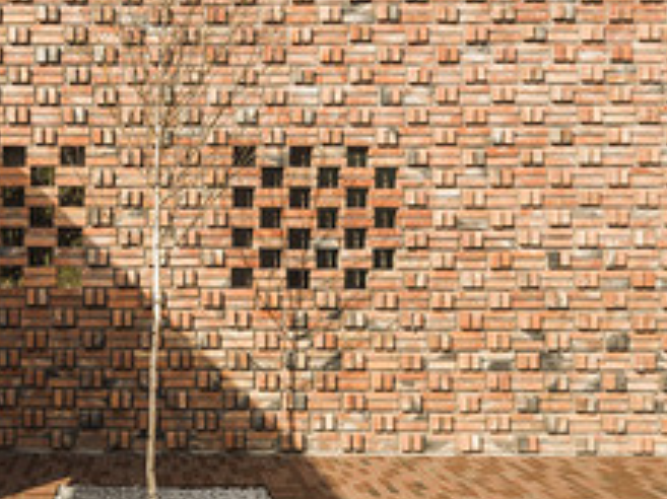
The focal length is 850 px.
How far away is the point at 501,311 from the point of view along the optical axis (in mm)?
6685

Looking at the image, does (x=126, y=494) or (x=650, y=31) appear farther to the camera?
(x=650, y=31)

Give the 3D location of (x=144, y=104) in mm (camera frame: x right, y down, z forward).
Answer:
(-1360, -1016, 5913)

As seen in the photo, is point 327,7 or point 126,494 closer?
point 126,494

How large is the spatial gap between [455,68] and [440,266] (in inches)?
59.8

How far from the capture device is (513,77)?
6.70 m

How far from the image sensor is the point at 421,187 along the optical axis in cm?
664

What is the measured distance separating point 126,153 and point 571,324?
364 cm

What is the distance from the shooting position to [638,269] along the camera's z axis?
6.77 meters

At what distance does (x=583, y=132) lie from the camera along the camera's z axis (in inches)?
266

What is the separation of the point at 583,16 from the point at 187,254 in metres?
3.52

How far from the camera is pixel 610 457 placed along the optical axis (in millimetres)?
6737

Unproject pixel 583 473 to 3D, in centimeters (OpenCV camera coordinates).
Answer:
(174, 160, 627)

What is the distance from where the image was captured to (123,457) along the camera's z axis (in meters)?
6.27

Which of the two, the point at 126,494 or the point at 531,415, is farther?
the point at 531,415

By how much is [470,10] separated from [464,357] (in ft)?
8.70

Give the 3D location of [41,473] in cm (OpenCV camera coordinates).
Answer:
(-207, 157, 577)

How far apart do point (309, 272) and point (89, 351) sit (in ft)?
5.85

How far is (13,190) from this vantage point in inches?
248

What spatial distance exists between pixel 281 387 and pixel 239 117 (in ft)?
6.88

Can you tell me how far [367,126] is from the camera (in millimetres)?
6590
